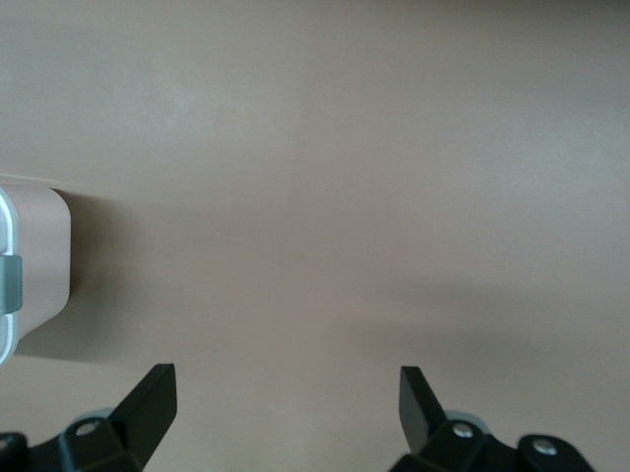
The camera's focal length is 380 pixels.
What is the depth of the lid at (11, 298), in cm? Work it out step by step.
Physical size ≈ 17.4 cm
Edges: (11, 202), (11, 354)
Apparent size = 354 − 202 = 152 px
Depth = focal length × physical size / apparent size = 380 × 17.4 / 152 = 43.5 cm
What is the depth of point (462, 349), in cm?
57.1
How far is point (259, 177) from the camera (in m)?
0.536
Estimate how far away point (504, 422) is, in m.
0.588
